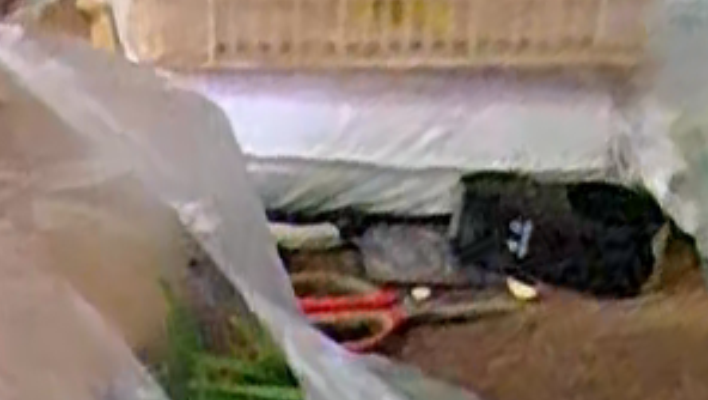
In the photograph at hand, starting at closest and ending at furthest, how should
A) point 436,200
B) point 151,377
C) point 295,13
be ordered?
point 151,377 < point 295,13 < point 436,200

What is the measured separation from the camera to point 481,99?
1123mm

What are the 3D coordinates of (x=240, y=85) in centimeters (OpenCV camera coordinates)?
(-8.2, -8.2, 105.4)

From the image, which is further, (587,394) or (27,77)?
(587,394)

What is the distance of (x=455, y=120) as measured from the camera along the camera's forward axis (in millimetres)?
1125

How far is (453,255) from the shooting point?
1.117 meters

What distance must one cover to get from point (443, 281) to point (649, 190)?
16.4cm

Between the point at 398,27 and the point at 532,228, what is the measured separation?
18.1 cm

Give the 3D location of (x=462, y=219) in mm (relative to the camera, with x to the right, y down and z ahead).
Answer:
(82, 14, 1123)

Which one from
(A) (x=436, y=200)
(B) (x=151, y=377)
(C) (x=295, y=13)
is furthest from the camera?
(A) (x=436, y=200)

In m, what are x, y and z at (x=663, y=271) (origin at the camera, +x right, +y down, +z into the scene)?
(0.228, 0.053, 1.102)

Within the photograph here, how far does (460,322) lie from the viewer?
3.590 feet

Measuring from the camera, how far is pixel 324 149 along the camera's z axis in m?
1.114

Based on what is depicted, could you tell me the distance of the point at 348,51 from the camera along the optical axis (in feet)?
3.540

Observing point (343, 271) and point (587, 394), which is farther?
point (343, 271)

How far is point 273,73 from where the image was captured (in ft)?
3.504

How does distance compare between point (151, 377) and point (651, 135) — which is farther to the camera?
point (651, 135)

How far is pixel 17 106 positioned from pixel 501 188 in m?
0.624

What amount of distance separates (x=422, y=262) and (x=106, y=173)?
21.90 inches

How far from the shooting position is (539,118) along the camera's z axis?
115.6 centimetres

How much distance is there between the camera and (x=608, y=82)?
1.165 metres

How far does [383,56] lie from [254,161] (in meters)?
0.124
